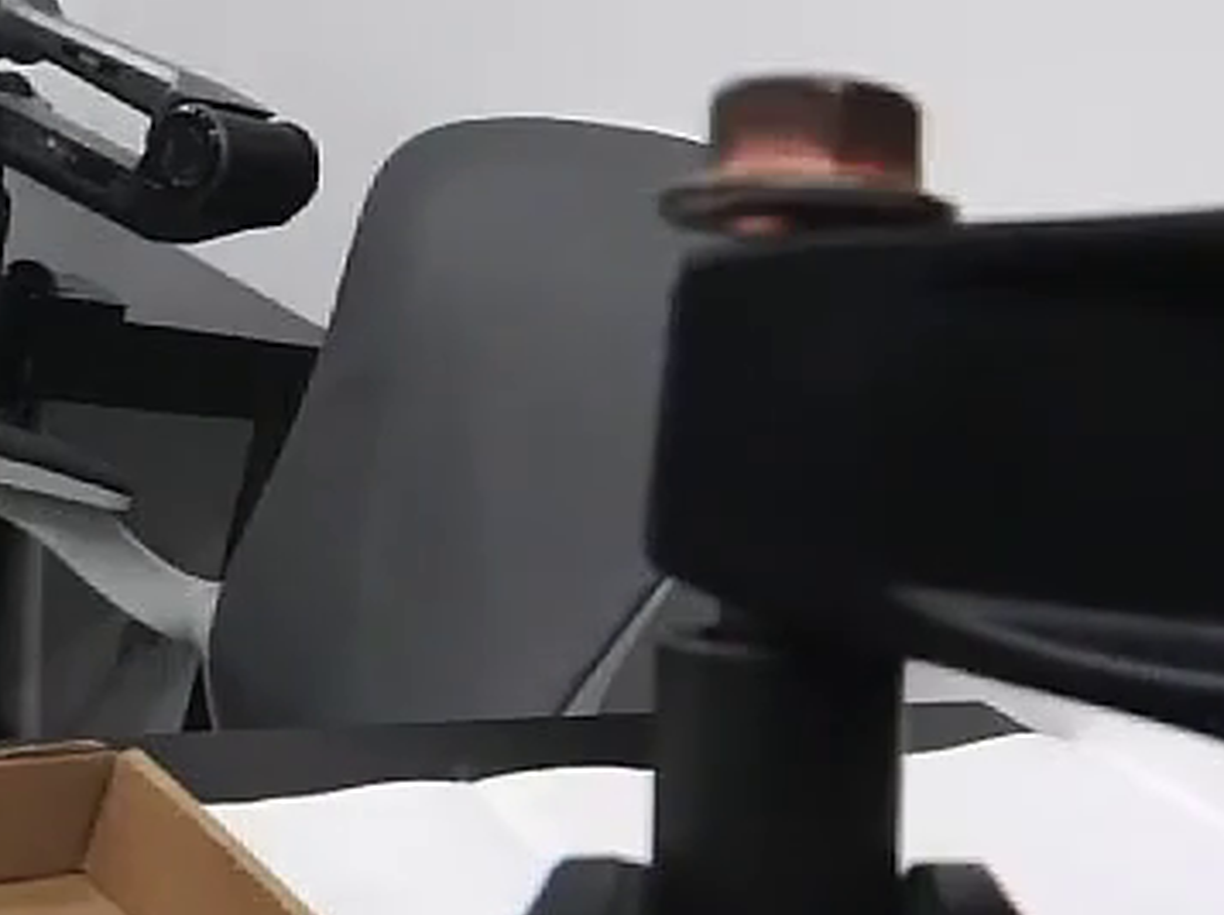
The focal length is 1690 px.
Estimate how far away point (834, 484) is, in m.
0.095
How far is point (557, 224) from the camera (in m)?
1.134
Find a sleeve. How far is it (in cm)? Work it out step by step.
Position in the image: (780, 875)
Endpoints: (651, 889), (895, 894)
Size in the image = √((895 − 651)² + (894 − 889)²) = 244 px
True size ≈ 1.6 cm
Distance = focal length × true size / size in the image = 1690 × 1.6 / 244 = 11.1 cm
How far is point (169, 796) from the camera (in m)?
0.488
